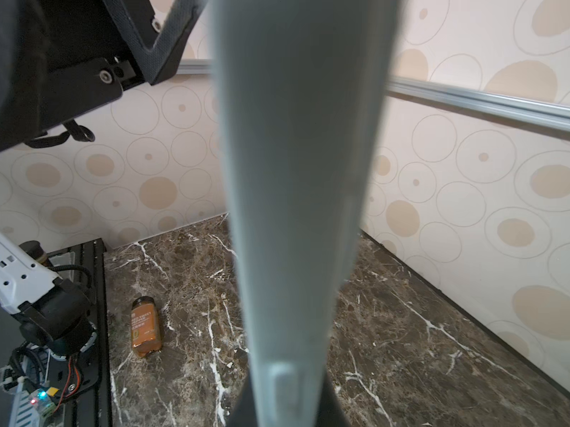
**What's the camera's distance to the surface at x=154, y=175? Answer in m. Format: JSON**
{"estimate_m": 0.704}

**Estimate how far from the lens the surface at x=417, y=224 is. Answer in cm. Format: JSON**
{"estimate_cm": 66.5}

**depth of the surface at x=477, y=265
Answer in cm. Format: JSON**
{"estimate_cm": 56.2}

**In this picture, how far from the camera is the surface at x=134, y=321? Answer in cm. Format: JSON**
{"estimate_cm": 47.4}

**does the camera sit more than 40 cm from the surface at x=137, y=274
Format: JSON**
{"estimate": true}

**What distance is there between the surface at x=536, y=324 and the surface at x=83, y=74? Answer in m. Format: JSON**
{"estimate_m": 0.784}

